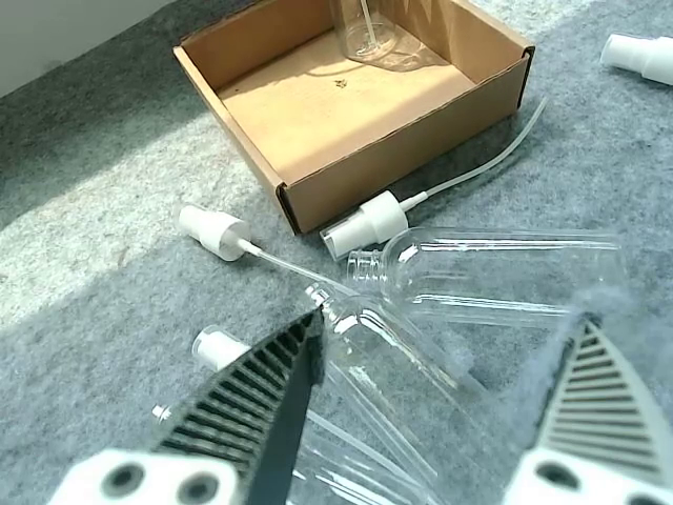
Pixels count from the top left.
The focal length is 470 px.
When you look at this picture and think about how far things are from the camera, which would you say is nearer, the box at (347,105) or pixel (114,69)? -> The box at (347,105)
How much distance separates the camera from pixel (538,126)? -> About 27.0 centimetres
depth check: pixel (579,128) vs pixel (102,135), which is farther -> Pixel (102,135)
Estimate, in the real 3D scene, the distance from pixel (122,467) to the box at (347,105). -> About 26.4 centimetres
